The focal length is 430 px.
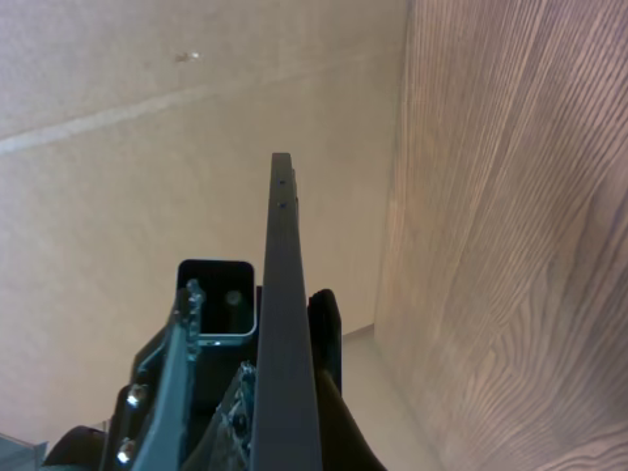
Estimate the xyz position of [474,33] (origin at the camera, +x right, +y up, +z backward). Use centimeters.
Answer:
(13.3, 16.9, -35.6)

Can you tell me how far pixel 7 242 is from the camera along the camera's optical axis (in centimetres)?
46.7

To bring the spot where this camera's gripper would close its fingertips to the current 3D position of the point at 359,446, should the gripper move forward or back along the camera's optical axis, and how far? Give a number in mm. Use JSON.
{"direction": "back", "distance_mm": 35}

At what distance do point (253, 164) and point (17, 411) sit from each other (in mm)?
640

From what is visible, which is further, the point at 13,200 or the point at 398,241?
the point at 398,241

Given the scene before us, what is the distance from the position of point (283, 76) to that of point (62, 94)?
0.211 m

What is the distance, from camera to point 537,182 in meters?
0.350

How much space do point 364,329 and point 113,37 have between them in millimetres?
789

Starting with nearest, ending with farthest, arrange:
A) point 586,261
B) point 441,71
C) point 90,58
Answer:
point 586,261 → point 90,58 → point 441,71

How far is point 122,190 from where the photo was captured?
0.472 metres

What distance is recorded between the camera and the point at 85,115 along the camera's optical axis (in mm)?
395

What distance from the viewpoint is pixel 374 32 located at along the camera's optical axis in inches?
17.27

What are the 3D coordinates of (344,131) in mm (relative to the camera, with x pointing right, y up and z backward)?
(37, 128, -524)

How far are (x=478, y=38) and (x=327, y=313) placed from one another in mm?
321

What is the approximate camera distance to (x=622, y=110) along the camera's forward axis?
0.862 ft

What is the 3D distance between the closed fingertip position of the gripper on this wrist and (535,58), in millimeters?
313

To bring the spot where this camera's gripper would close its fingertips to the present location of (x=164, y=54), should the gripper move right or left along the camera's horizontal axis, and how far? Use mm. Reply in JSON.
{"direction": "left", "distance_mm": 133}

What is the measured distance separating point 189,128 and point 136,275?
246 millimetres

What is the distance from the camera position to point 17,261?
49.1 cm

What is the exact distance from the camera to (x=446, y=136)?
44.7 centimetres

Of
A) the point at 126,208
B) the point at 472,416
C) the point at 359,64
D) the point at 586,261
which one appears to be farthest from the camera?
the point at 472,416

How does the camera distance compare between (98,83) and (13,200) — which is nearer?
(98,83)

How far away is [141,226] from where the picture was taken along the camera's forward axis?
52.1cm

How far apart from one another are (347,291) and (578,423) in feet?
1.504

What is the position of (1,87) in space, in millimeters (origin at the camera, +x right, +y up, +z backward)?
(-269, 128, -351)

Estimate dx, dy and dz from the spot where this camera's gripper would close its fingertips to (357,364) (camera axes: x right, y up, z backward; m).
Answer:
(0.108, -0.275, -0.929)

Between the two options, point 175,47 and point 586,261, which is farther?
point 175,47
